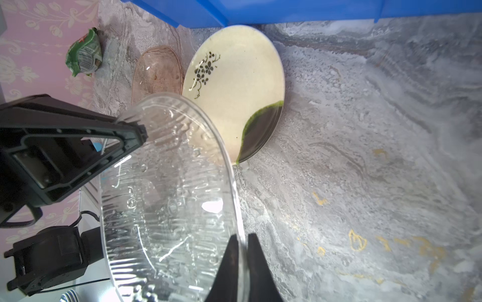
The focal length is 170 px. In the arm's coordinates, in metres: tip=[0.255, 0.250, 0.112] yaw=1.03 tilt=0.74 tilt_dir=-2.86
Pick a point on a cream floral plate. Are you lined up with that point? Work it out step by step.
Cream floral plate: pixel (235, 86)
Spot straight below the gripper: (293, 199)
Offset right in the image ≈ -0.070 m
Offset up in the image ≈ 0.122 m
Image right, in the arm's axes = (cos(yaw), sin(yaw)) = (cos(1.03), sin(1.03)) = (0.515, 0.857)
Image up, in the arm's axes = (-sin(yaw), cos(yaw)) = (-0.857, 0.515)
Move = offset right × image right + offset up × image up = -0.070 × (0.515, 0.857) + 0.122 × (-0.857, 0.515) = (-0.141, 0.003) m
New position = tip + move = (0.255, 0.250) + (-0.141, 0.003) = (0.114, 0.253) m
Distance to move = √((-0.141)² + 0.003²) = 0.141 m
Lined up (within 0.02 m)? 0.141 ≥ 0.02, so no
